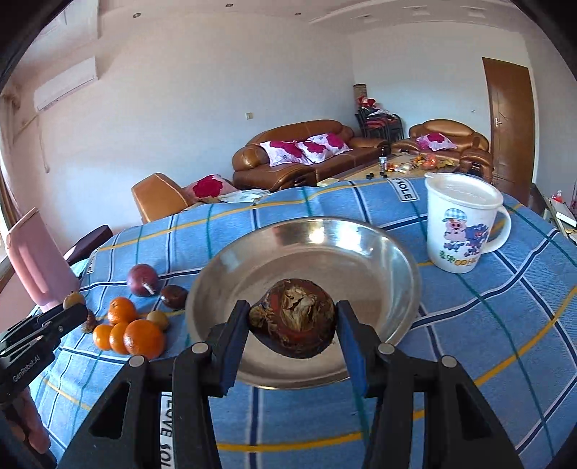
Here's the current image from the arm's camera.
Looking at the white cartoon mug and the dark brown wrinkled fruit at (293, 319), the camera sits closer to the dark brown wrinkled fruit.
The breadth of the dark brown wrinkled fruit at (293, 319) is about 4.1 centimetres.
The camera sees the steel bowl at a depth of 26.4 centimetres.
